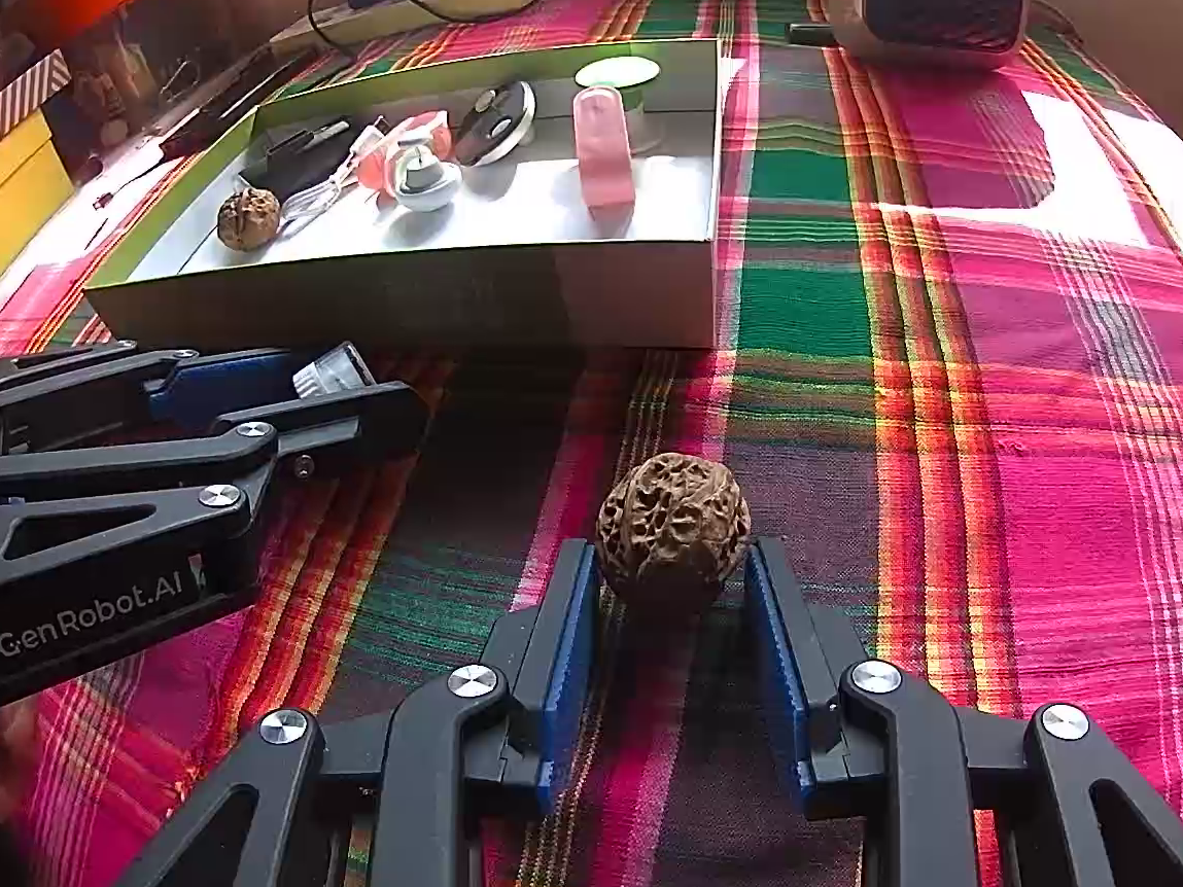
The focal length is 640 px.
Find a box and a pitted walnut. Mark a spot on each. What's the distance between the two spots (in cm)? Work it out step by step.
Box: pixel (512, 265), depth: about 15.1 cm
Pitted walnut: pixel (671, 530), depth: about 10.8 cm
Offset across the image: about 6.8 cm
Depth offset = 15.1 - 10.8 = 4.3 cm
Straight-line distance = sqrt(offset across the image^2 + depth offset^2) = sqrt(6.8^2 + 4.3^2) = 8.0 cm
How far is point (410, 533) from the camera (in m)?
0.141
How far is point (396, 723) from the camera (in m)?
0.068
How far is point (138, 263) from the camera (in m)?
0.196
